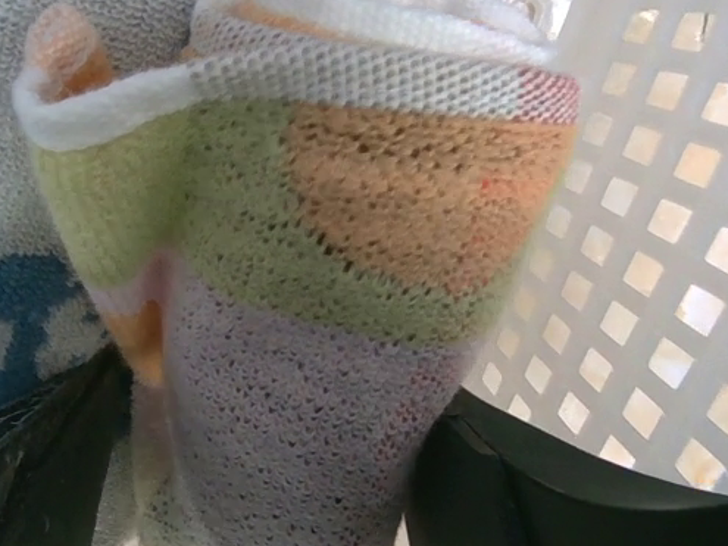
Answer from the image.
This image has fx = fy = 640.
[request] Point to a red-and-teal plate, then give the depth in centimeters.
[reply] can't see any red-and-teal plate
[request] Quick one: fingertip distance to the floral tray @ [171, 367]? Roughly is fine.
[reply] can't see any floral tray
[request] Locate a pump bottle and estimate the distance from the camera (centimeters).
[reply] pump bottle not visible
